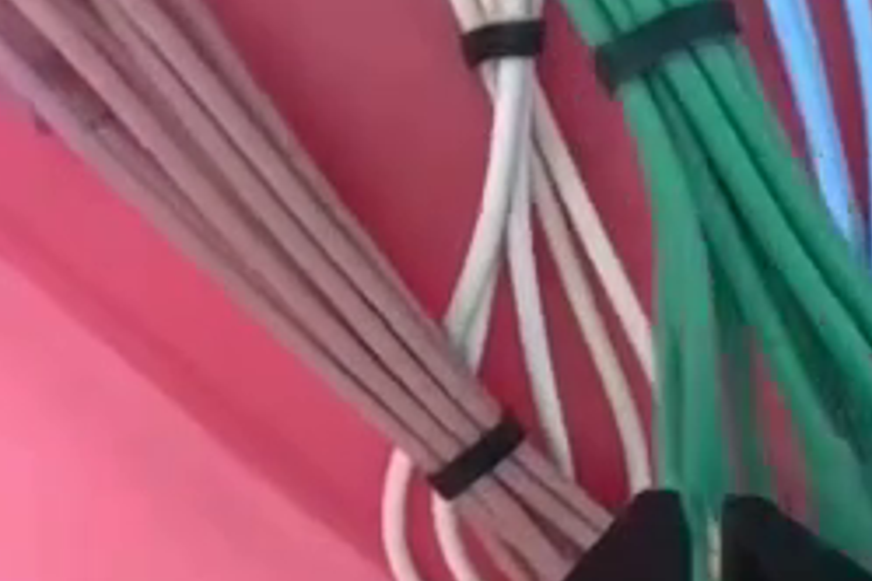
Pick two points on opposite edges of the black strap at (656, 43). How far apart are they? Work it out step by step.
Real size: about 1.7 cm
Endpoints: (597, 72), (729, 8)
Size in the image = sqrt((729 - 597)^2 + (72 - 8)^2) = 147 px
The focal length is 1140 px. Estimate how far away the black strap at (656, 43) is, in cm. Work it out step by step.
Depth = focal length * real size / size in the image = 1140 * 1.7 / 147 = 13.2 cm
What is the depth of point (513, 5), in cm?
14.4
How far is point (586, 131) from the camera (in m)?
0.154
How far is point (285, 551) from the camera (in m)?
0.175
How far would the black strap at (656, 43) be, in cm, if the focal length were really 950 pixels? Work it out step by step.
Depth = focal length * real size / size in the image = 950 * 1.7 / 147 = 11.0 cm
